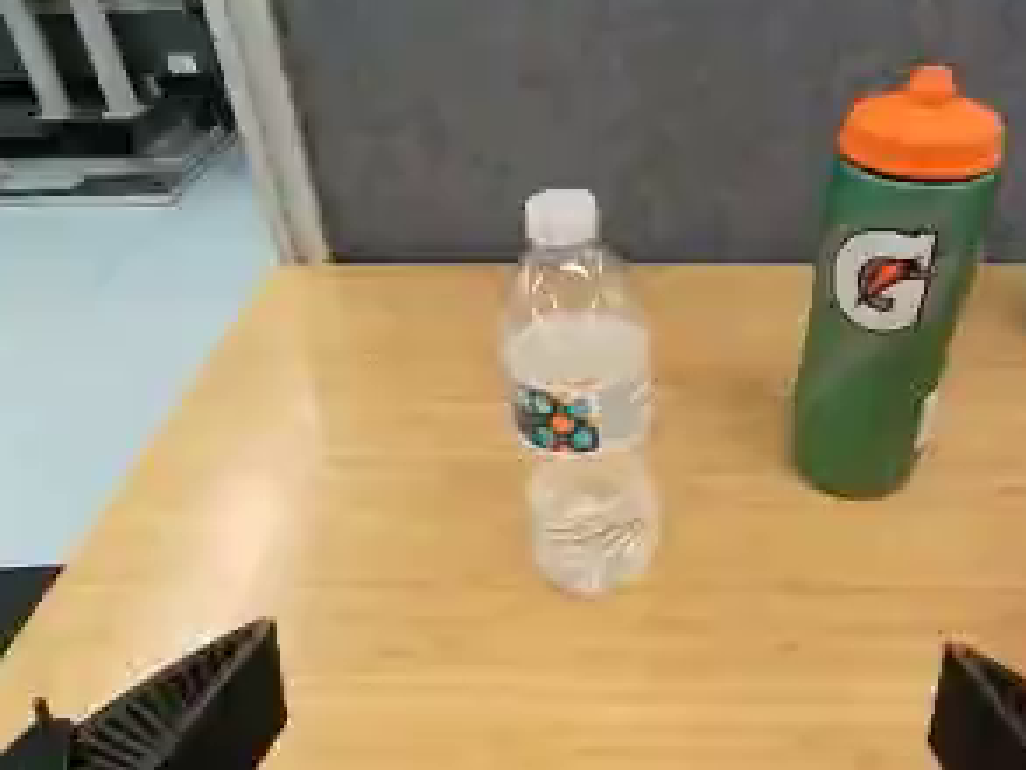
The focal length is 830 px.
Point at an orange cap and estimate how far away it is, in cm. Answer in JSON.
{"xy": [919, 134], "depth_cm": 34.9}
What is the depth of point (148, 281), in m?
2.052
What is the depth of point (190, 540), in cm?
44.2
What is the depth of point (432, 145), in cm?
65.3
